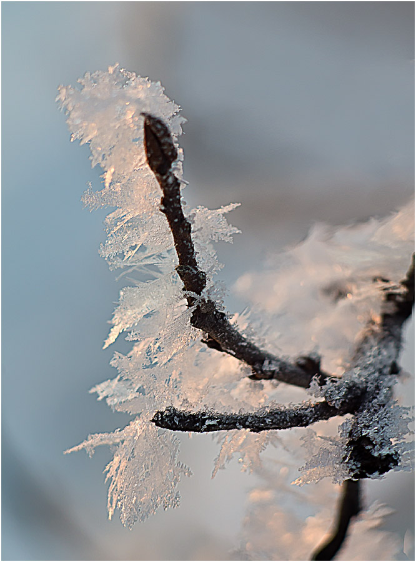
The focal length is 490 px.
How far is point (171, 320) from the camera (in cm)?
7.1
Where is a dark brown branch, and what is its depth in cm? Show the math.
Pixel: (197, 276)
Edges: (142, 113), (266, 378)
Span in pixels = sqrt((266 - 142)^2 + (378 - 113)^2) = 293 px
Physical span ≈ 4.0 cm
Distance = focal length * physical span / span in pixels = 490 * 4.0 / 293 = 6.7 cm
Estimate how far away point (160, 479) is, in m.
0.077
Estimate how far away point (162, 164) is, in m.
0.053
